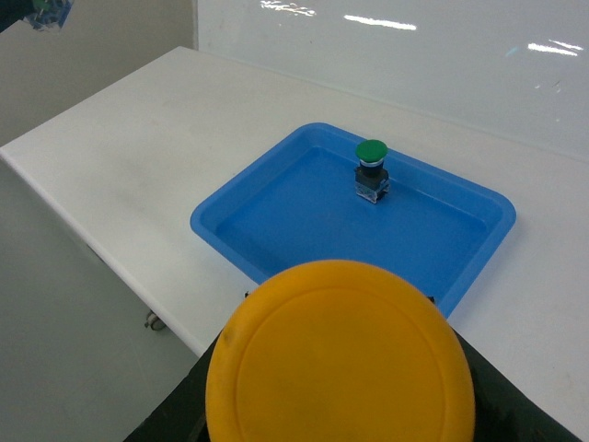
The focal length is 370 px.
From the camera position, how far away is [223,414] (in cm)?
6.2

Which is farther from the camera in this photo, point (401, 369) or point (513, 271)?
point (513, 271)

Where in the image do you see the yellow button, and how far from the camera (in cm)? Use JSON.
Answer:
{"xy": [340, 354], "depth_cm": 6.3}

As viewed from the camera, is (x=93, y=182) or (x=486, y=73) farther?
(x=93, y=182)

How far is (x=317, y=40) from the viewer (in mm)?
692

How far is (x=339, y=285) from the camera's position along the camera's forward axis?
0.214 ft

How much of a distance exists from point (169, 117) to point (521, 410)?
76.1 centimetres

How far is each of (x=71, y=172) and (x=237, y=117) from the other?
1.019 feet

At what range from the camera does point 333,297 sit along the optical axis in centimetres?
6.5

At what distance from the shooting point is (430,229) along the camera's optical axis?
0.434 m

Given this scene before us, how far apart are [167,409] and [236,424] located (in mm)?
12

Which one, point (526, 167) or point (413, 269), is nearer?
point (413, 269)

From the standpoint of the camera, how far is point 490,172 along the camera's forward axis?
0.481 m

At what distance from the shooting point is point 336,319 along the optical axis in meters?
0.064

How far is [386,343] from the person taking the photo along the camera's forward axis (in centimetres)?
6.3

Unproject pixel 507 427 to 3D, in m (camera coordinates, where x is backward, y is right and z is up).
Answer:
(-0.061, 0.035, -0.033)

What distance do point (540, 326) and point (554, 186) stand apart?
19.7 centimetres

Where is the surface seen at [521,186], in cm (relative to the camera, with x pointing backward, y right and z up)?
(-45.7, 27.9, 5.4)
